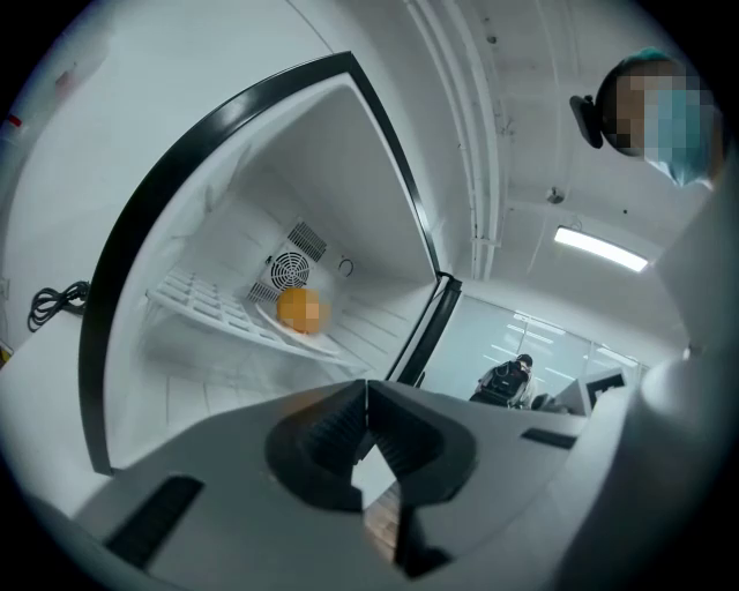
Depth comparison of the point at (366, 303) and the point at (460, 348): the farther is the point at (460, 348).
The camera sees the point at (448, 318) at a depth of 348 mm.
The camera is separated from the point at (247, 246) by 256 mm.
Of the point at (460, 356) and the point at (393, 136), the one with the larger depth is the point at (460, 356).
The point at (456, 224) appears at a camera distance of 2146 mm.
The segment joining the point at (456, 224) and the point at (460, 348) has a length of 1846 mm.
